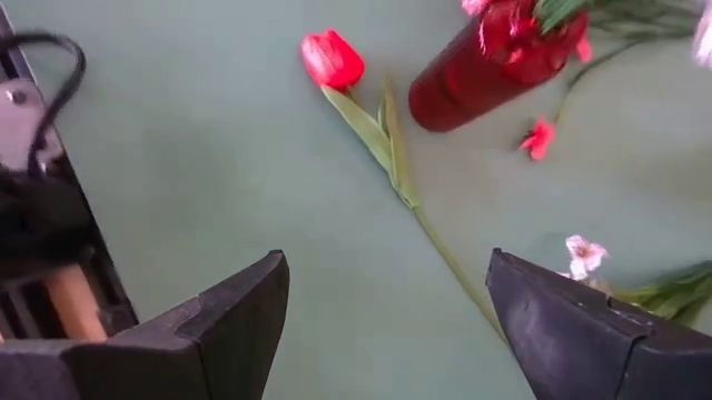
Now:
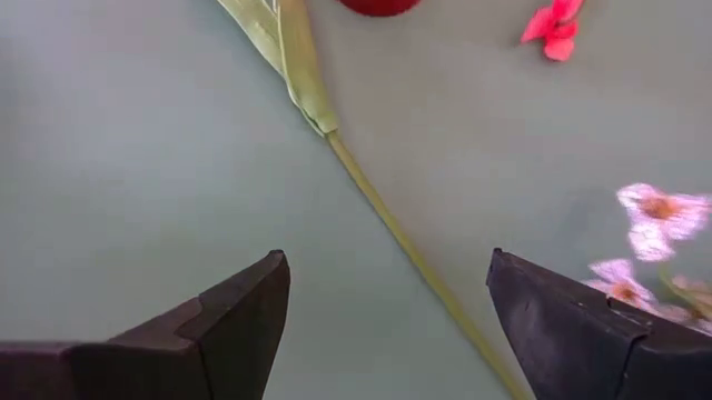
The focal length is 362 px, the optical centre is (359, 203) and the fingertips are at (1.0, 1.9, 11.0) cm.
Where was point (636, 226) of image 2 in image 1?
[573, 261]
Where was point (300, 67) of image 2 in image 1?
[401, 169]
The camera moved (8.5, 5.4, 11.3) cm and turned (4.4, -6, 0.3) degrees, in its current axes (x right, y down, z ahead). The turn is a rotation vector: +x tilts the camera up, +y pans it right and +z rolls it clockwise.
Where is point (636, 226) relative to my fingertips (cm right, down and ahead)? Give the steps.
In image 1: (573, 261)
Lens distortion: small
Without the rotation = (573, 261) rotated by (-4.4, 6, -0.3) degrees = (632, 294)
Shift in y = 294 − 226 = 68 px
Pixels from centre = 294 − 203 = 91 px
Depth = (focal length × move down − pixels from centre × move ahead) / shift = (362 × 5.4 − 91 × 11.3) / 68 = (1954.8 − 1028.3) / 68 = 926.5 / 68 = 13.6 cm
Right of the camera ≈ 10.6 cm
Down from the camera ≈ 0.9 cm
From the fingertips = (right, down, depth) − fingertips = (10.6, 0.9, 13.6) − (1.0, 1.9, 11.0) = (9.6, -1.0, 2.6) cm
Between the fingers? no
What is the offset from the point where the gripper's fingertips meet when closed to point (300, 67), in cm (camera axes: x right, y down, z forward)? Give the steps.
In image 1: (401, 169)
Lens distortion: small
Without the rotation = (401, 169) rotated by (-4.4, 6, -0.3) degrees = (440, 196)
Shift in x = 440 − 300 = 140 px
Pixels from centre = 440 − 359 = 81 px
Depth = (focal length × move right − pixels from centre × move ahead) / shift = (362 × 8.5 − 81 × 11.3) / 140 = (3077 − 915.3) / 140 = 2161.7 / 140 = 15.4 cm
Right of the camera = (x − centre x) × depth / focal length = (300 − 359) × 15.4 / 362 = -2.5 cm
Down from the camera = (y − centre y) × depth / focal length = (67 − 203) × 15.4 / 362 = -5.8 cm
From the fingertips = (right, down, depth) − fingertips = (-2.5, -5.8, 15.4) − (1.0, 1.9, 11.0) = (-3.5, -7.7, 4.4) cm
Between the fingers? no
